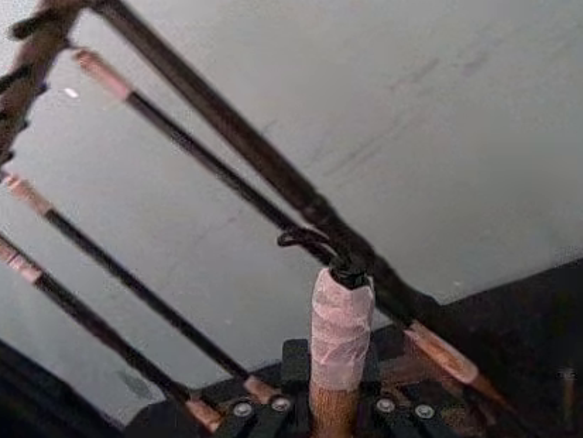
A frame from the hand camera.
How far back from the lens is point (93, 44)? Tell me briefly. From the lens, point (93, 44) is about 44.3 cm away.
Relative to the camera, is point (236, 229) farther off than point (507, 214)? Yes
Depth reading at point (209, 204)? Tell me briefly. Looking through the camera, point (209, 204) is about 53.0 cm away.
